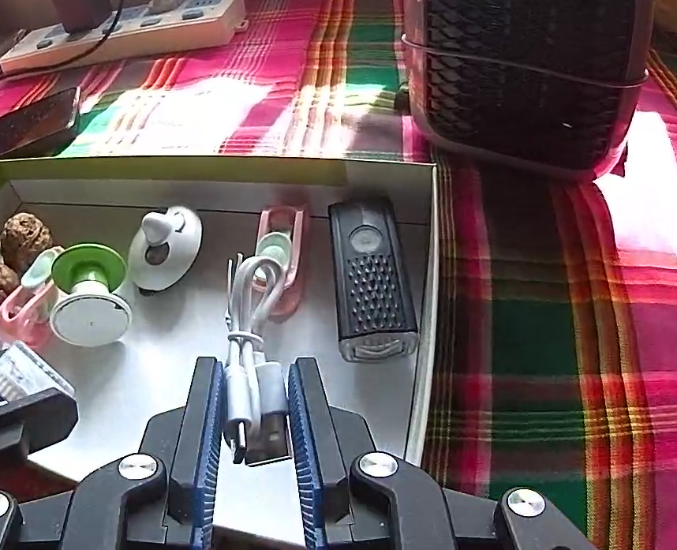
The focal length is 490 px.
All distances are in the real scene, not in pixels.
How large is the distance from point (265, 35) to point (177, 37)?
0.242ft

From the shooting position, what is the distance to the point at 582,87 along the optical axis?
18.1 cm

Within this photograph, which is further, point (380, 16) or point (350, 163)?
point (380, 16)

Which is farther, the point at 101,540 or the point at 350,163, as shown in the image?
the point at 350,163

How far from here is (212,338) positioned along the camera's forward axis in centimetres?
18.7

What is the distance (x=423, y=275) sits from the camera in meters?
0.194

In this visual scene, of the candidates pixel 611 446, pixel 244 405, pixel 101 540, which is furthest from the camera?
pixel 611 446

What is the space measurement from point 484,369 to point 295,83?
227 mm

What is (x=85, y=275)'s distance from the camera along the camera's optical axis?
18.0 cm

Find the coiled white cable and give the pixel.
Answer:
(249, 345)

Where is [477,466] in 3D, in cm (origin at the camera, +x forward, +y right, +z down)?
(15.3, 5.0, 6.5)

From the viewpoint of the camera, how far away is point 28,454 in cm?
11.1

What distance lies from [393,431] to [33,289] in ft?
0.519

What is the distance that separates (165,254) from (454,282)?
121mm

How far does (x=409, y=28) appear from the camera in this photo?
209mm

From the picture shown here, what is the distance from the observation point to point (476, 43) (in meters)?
0.189

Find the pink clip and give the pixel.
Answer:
(281, 250)

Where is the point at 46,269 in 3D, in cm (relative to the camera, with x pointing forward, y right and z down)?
(18.6, -12.8, -0.1)

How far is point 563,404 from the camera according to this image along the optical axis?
0.164 meters
